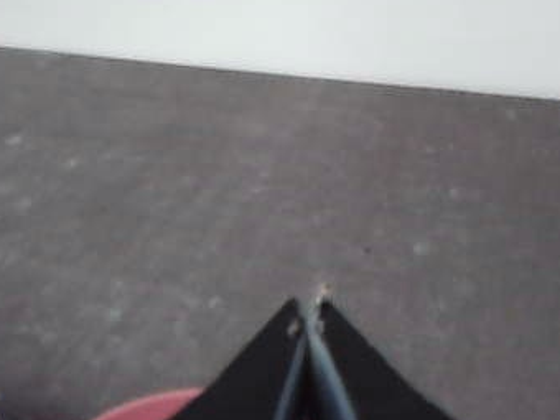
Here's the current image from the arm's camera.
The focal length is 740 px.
Question: The surface at (154, 79) is less than 170 centimeters from camera, true? Answer yes or no.
Answer: Yes

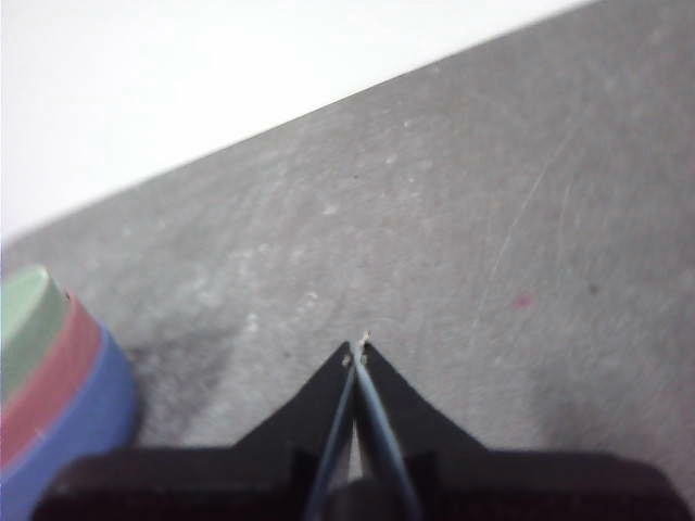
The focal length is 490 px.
Question: The surface at (249, 418) is less than 40 centimeters from camera, true? Answer yes or no.
Answer: Yes

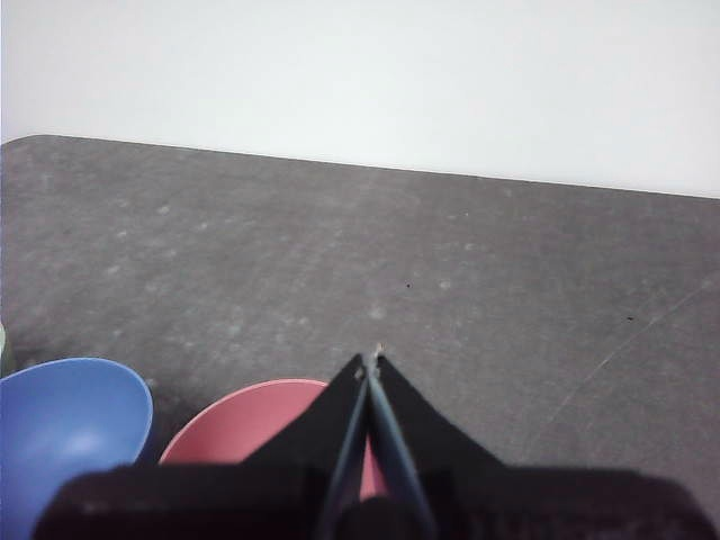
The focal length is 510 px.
Question: The red bowl at (253, 422) is less than 62 centimeters from camera, true? Answer yes or no.
Answer: Yes

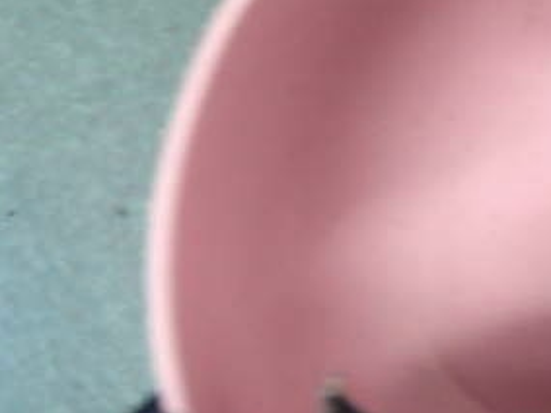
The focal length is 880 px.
Question: The red bowl at (542, 166) is less than 46 centimeters from camera, true? Answer yes or no.
Answer: Yes

